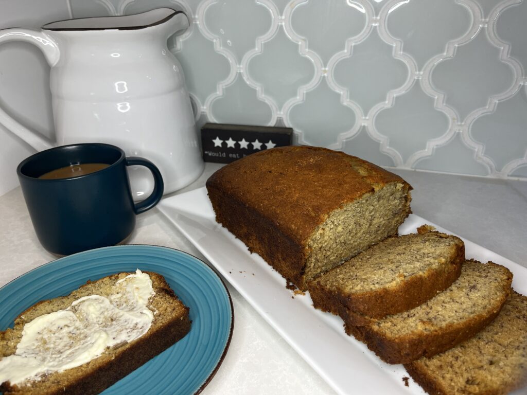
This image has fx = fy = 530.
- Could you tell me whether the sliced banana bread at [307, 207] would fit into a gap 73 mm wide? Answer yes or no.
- No.
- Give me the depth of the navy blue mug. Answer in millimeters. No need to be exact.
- About 426 mm.
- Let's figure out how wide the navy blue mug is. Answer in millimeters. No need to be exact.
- About 112 mm.
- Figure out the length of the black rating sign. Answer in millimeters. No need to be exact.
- About 100 mm.
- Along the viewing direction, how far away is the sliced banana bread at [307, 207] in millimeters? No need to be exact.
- About 423 mm.
